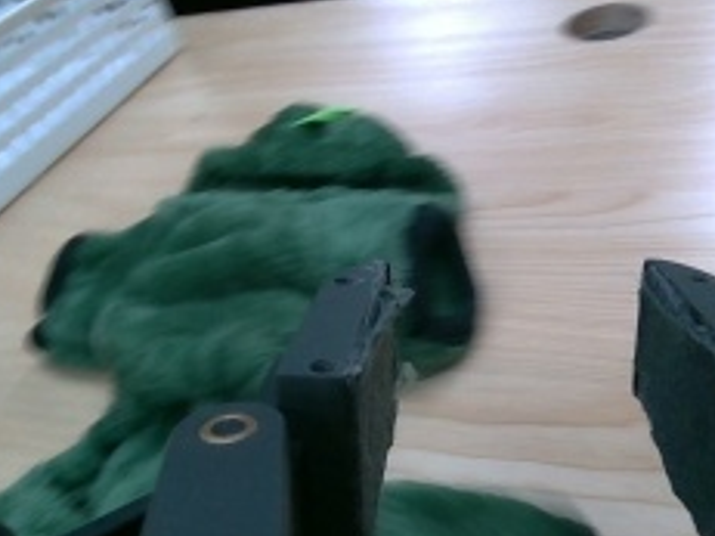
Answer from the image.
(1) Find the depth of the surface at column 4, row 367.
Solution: About 30.4 cm.
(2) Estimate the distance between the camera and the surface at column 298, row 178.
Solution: About 29.9 cm.
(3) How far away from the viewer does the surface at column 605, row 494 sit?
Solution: About 17.2 cm.
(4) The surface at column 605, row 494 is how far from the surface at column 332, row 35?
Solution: About 38.6 cm.
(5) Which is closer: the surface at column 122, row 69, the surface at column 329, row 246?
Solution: The surface at column 329, row 246.
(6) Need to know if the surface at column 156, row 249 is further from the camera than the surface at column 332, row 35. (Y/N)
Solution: N.
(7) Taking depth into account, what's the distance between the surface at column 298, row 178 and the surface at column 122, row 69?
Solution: About 24.8 cm.
